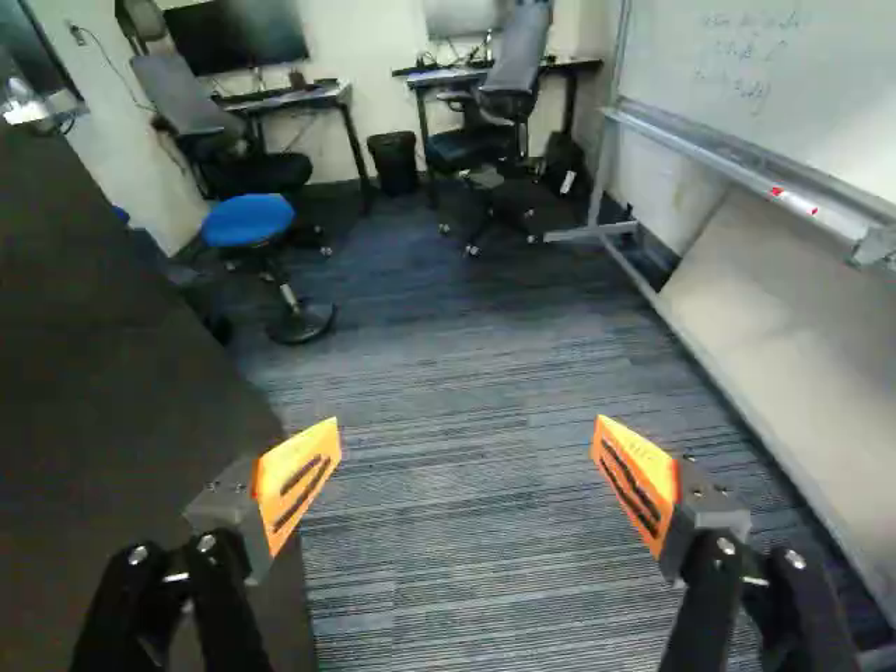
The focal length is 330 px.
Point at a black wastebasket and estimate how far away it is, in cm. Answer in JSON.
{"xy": [392, 163], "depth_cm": 257.8}
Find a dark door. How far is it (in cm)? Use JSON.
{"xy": [111, 363], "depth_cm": 46.9}
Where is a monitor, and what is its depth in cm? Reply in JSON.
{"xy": [238, 32], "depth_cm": 204.7}
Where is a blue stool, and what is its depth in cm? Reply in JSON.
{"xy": [251, 219], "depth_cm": 117.6}
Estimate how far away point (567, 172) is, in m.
2.332
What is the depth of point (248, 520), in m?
0.112
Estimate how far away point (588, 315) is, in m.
1.498
